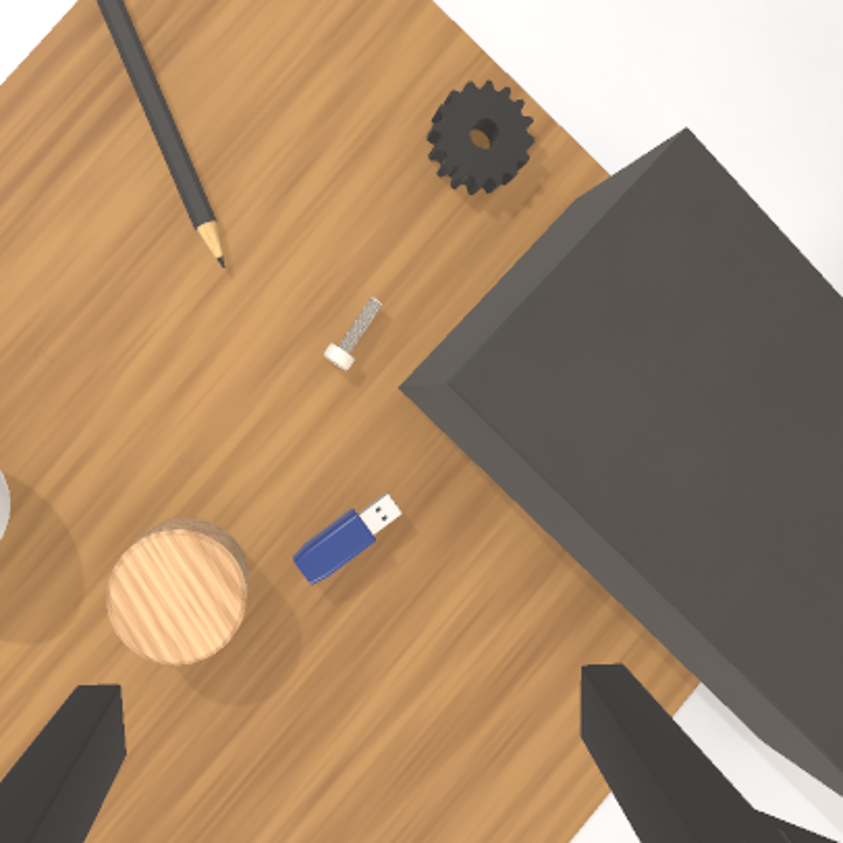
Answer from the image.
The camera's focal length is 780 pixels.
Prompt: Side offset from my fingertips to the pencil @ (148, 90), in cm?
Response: With respect to the gripper tips, the lateral displacement of the pencil @ (148, 90) is 6.1 cm left.

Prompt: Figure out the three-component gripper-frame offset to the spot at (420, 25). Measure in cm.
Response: The fingertips will meet the spot at (420, 25) after a gripper-frame move of 2.5 cm right, 16.5 cm up and 14.3 cm forward.

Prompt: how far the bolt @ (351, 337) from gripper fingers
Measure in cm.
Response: Distance from the claw tips to the bolt @ (351, 337) is estimated at 13.8 cm.

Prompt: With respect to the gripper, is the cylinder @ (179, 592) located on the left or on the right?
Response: Horizontally, the cylinder @ (179, 592) is offset from the gripper to the left.

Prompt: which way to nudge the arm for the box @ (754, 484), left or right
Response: To reach the box @ (754, 484), the hand has to go right.

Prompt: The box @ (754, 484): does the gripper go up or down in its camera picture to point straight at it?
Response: Per the wrist feed, pointing the jaws at the box @ (754, 484) needs a move up.

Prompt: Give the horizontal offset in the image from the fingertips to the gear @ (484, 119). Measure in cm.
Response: The arm's lateral step to align the jaws with the gear @ (484, 119) is 4.5 cm right.

